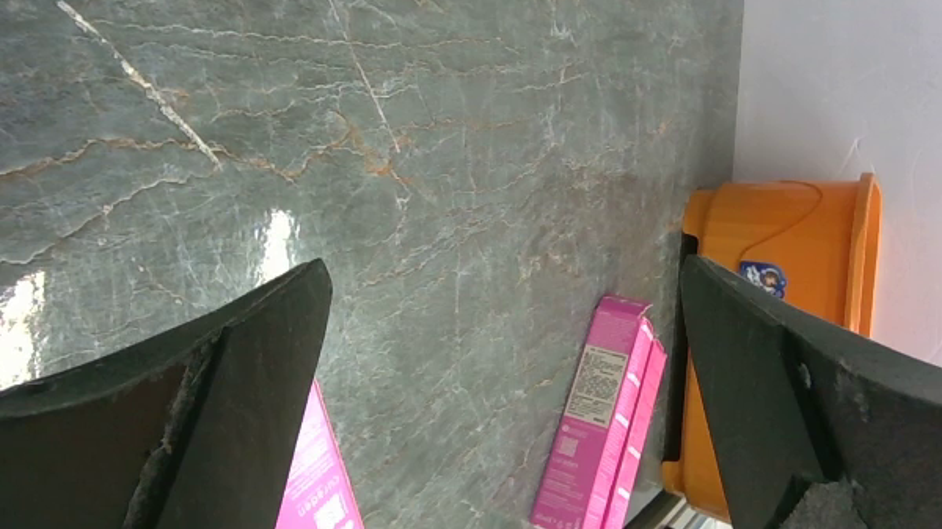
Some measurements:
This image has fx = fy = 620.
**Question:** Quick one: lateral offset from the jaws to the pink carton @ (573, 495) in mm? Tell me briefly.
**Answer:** Roughly 43 mm to the right.

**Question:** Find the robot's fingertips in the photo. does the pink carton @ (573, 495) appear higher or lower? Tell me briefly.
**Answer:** In the photo, the pink carton @ (573, 495) appears lower than the robot's fingertips.

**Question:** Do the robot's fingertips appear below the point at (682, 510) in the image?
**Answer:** No.

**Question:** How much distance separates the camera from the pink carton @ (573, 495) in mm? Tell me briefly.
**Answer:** Its depth is about 408 mm.

